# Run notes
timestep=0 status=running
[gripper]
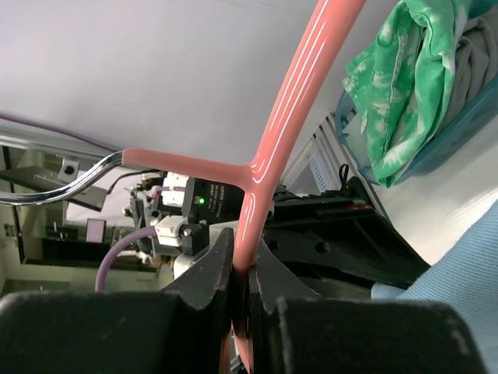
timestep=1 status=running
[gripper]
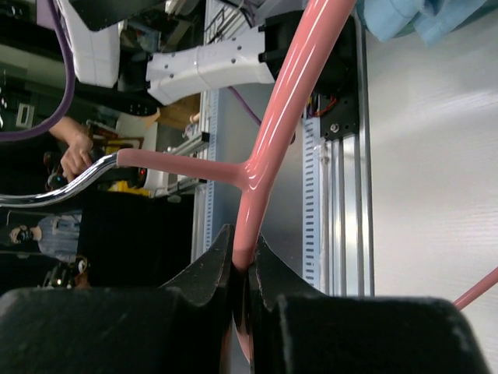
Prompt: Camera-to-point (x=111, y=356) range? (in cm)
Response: 3.0 cm.

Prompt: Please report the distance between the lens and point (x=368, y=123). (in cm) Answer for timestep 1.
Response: 44.3 cm.

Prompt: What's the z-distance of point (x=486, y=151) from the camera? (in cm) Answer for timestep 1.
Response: 31.4 cm.

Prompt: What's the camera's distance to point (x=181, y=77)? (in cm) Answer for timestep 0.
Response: 63.9 cm.

